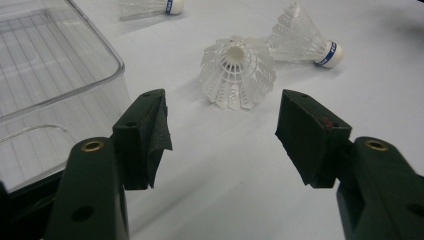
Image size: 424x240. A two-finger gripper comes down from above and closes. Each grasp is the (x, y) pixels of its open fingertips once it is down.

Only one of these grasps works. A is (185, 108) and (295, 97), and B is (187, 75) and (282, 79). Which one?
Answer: B

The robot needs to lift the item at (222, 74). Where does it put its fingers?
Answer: [[188, 67], [285, 88]]

